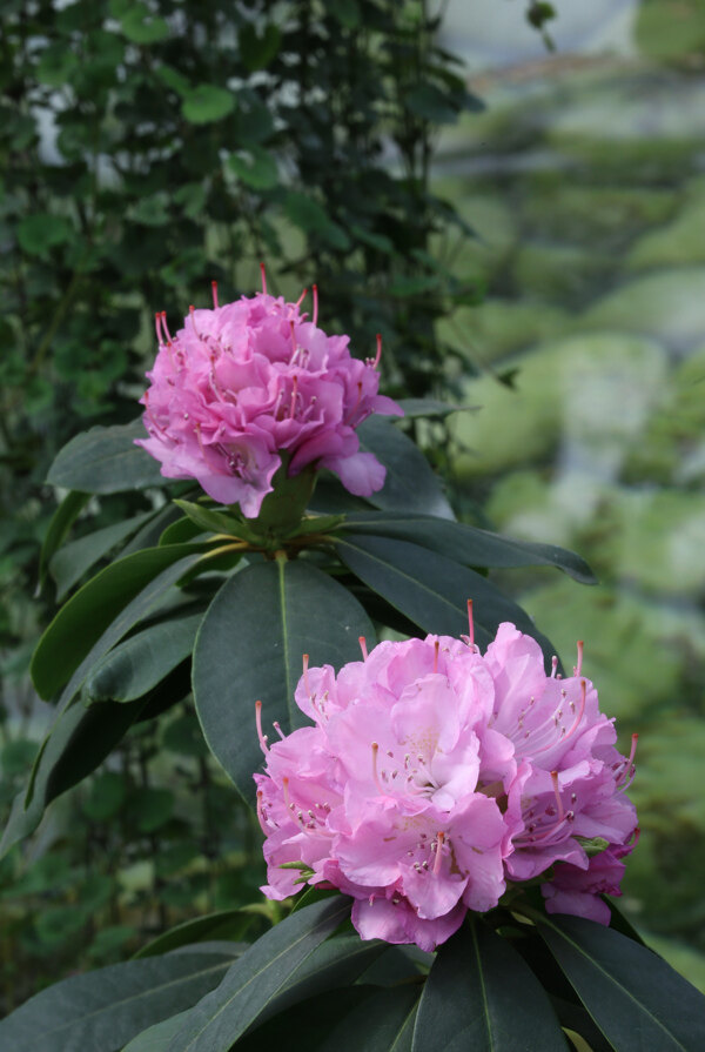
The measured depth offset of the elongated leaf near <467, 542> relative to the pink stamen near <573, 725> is 19cm.
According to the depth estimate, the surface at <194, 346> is 73cm from the camera.
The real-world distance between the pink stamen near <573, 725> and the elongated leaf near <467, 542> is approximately 21cm.
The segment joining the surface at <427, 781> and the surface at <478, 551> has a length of 22cm.
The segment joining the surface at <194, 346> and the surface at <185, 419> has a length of 3cm.
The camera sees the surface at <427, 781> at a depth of 58cm.
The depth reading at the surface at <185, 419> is 73cm.
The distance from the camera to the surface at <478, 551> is 78cm.
